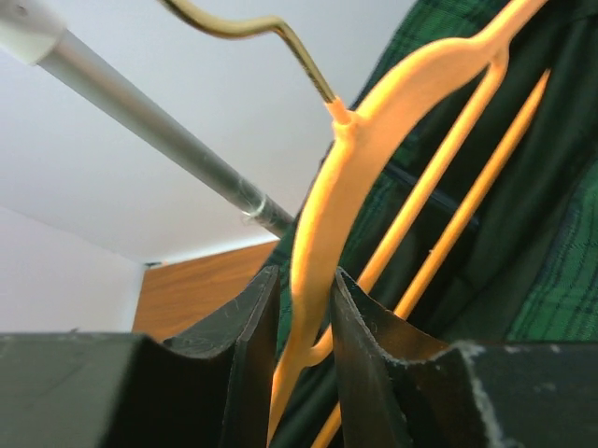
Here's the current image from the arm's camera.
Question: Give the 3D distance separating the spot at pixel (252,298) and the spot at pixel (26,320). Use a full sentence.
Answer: The estimated distance from the spot at pixel (26,320) to the spot at pixel (252,298) is 78.3 cm.

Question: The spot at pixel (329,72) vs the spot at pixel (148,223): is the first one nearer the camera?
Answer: yes

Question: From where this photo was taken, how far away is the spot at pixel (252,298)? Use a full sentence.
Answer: The distance from the camera to the spot at pixel (252,298) is 10.6 cm.

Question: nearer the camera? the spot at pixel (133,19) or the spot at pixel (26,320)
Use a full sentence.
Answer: Between the spot at pixel (133,19) and the spot at pixel (26,320), the one closer to the camera is the spot at pixel (133,19).

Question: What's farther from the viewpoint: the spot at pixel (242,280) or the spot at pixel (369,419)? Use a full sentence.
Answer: Comparing how far the spot at pixel (242,280) and the spot at pixel (369,419) are from the camera, the farther is the spot at pixel (242,280).

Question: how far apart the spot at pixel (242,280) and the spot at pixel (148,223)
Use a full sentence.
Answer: The actual distance between the spot at pixel (242,280) and the spot at pixel (148,223) is close to 22.0 cm.

